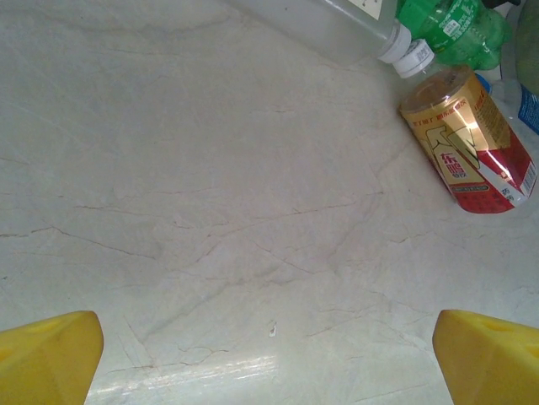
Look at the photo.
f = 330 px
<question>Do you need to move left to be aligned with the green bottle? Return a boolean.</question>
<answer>false</answer>
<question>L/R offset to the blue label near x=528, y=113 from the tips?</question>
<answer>Around 276 millimeters to the right.</answer>
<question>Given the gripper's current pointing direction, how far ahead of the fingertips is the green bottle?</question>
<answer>Around 262 millimeters forward.</answer>
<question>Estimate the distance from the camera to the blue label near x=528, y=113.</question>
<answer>I'd estimate 343 millimeters.</answer>
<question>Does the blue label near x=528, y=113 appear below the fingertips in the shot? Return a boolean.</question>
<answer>False.</answer>
